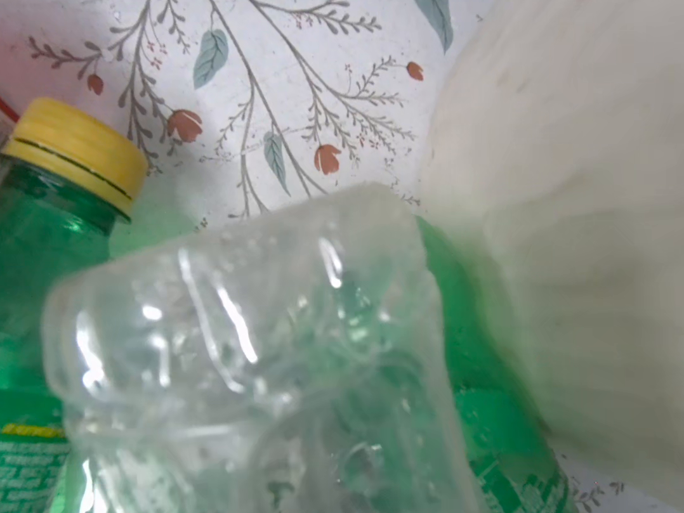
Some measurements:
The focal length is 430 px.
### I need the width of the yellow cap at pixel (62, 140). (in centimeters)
1.6

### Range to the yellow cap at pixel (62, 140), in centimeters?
10.5

